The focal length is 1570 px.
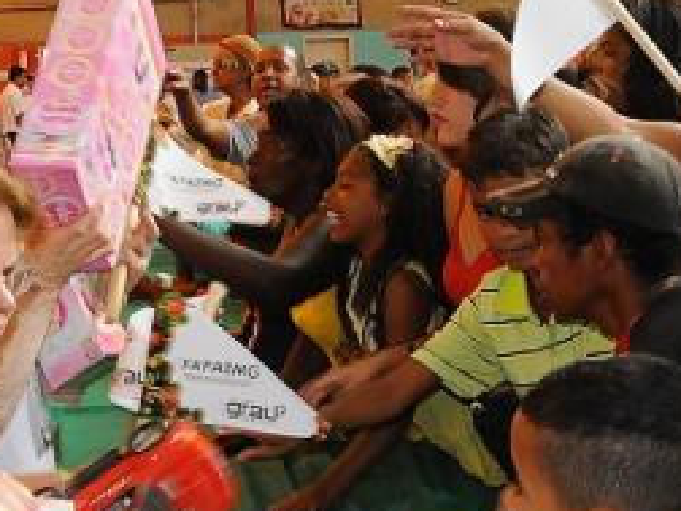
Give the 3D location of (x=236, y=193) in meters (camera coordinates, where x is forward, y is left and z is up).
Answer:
(3.56, 0.23, 0.14)

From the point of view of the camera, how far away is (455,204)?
4.17 m

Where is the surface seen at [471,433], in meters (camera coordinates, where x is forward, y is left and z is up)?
(4.16, -0.35, -0.47)

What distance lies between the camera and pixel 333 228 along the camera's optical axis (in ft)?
14.9

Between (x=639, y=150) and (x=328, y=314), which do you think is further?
(x=328, y=314)

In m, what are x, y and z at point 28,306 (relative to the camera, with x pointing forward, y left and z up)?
(2.69, 0.52, -0.09)

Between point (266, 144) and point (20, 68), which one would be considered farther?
point (20, 68)

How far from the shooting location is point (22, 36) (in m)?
18.1

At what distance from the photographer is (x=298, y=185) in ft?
17.0

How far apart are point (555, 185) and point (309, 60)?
1582 centimetres

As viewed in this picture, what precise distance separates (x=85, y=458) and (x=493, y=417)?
1.76 meters

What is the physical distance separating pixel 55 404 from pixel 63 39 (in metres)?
3.26

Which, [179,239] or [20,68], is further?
[20,68]

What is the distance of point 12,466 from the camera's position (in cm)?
296

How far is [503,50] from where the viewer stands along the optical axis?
367cm

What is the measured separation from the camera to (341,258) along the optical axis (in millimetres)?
4885

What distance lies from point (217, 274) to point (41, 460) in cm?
170

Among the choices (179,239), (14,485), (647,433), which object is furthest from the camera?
(179,239)

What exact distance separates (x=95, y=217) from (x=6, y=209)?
0.86ft

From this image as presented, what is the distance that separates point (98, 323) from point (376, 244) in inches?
53.6

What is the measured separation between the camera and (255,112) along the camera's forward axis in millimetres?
7162

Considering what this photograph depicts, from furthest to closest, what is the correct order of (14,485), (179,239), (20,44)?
(20,44) → (179,239) → (14,485)

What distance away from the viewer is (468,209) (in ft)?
13.3
